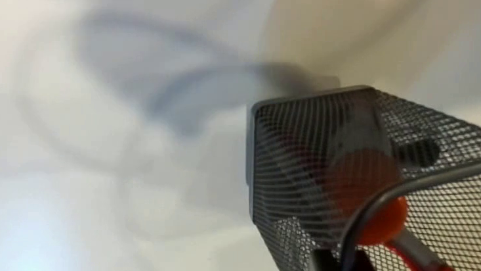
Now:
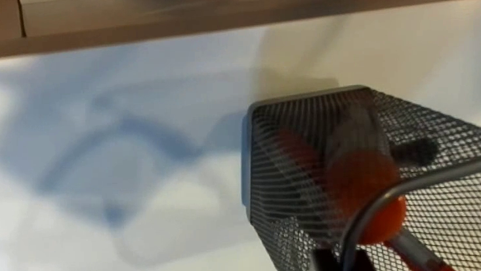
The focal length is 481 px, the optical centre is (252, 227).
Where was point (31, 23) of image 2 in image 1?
out of view
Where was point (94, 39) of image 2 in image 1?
out of view
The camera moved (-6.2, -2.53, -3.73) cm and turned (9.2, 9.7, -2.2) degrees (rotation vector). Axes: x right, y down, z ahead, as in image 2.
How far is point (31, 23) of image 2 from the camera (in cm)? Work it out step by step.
In image 1: out of view, so can't triangulate
Depth by eye: about 35.5 cm
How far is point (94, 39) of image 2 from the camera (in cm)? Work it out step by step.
In image 1: out of view, so can't triangulate
Depth by eye: about 21.2 cm
